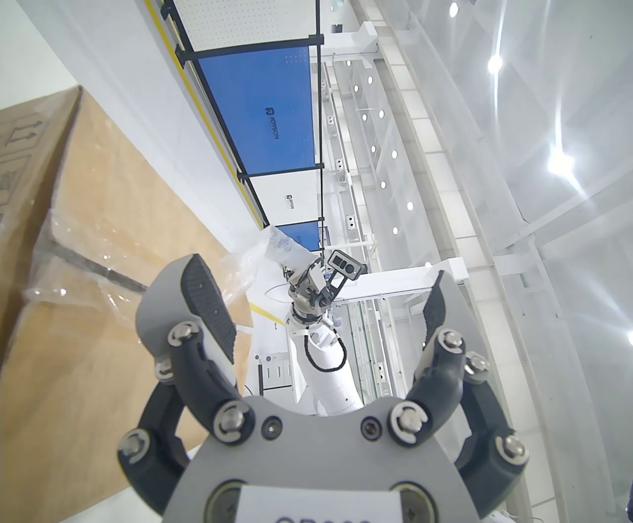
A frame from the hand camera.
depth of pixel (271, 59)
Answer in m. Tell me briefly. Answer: Looks like 1.97 m.
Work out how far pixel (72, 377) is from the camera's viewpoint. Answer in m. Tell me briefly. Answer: About 0.11 m from the camera.
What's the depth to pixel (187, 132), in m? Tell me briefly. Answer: 1.89 m or so.
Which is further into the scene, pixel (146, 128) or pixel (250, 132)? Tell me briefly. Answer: Pixel (250, 132) is more distant.
